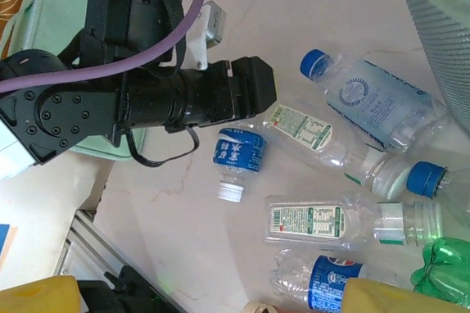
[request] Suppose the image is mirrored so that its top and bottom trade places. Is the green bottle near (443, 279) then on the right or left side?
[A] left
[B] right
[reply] B
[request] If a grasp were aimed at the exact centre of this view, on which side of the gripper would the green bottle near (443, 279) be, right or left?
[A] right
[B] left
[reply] A
